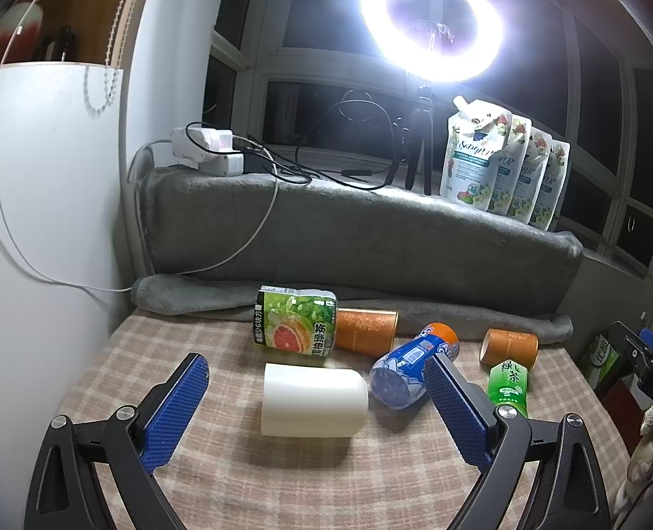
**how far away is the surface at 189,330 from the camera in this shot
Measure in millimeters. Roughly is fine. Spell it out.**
three hundred thirty-six millimetres

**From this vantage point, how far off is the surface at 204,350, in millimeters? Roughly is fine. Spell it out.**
three hundred ten millimetres

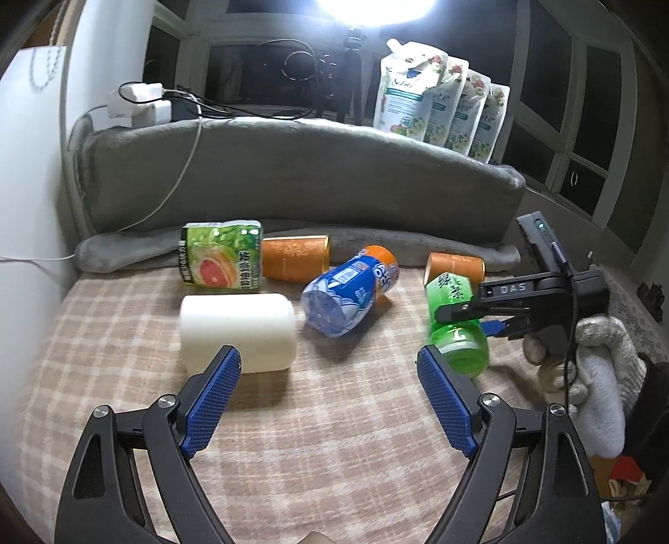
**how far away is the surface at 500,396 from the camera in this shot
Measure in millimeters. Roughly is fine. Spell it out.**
two hundred twenty-four millimetres

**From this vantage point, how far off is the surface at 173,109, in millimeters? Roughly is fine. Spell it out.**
two hundred fifty-nine millimetres

